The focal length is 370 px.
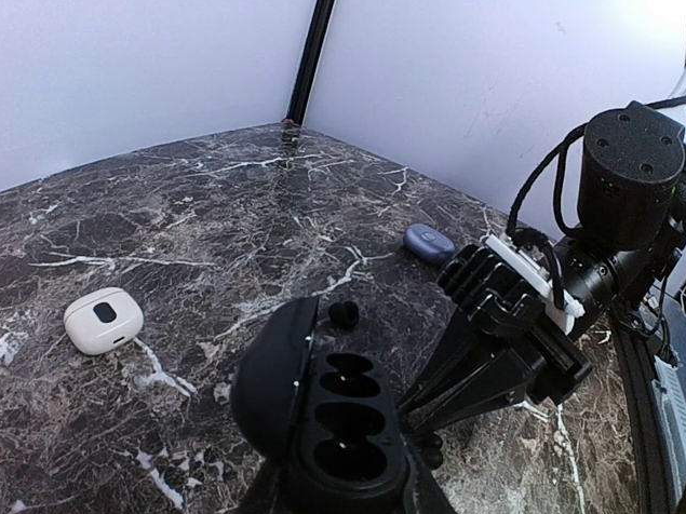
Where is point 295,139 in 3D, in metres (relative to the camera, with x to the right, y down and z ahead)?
(-0.091, -0.226, 0.689)

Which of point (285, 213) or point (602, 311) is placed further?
point (285, 213)

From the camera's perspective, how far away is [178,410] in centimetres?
18.9

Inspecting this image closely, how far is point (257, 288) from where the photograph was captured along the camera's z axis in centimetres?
30.2

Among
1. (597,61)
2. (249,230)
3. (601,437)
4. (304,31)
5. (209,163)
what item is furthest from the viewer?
(304,31)

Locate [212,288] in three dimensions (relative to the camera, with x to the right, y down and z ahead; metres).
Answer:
(-0.105, 0.026, 0.286)

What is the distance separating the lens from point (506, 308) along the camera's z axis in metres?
0.130

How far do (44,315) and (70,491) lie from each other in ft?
0.443

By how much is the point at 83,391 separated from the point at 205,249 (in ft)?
0.579

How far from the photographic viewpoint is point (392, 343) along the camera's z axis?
11.41 inches

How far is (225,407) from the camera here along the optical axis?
202 millimetres

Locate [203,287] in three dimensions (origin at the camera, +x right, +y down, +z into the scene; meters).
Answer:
(-0.112, 0.025, 0.283)

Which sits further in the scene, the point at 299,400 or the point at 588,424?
the point at 588,424

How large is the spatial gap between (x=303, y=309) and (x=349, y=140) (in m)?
0.795

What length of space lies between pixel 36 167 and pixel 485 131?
2.562 ft

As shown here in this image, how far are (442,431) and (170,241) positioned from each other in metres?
0.281

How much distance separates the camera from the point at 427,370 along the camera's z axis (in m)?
0.209

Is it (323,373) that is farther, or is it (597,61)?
(597,61)

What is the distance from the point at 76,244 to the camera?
0.275 m

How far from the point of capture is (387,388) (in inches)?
3.79

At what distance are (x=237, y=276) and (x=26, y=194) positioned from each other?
0.926 ft

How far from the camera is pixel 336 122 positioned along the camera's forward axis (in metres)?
0.840

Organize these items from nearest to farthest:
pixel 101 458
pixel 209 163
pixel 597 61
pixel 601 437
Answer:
pixel 101 458 → pixel 601 437 → pixel 209 163 → pixel 597 61
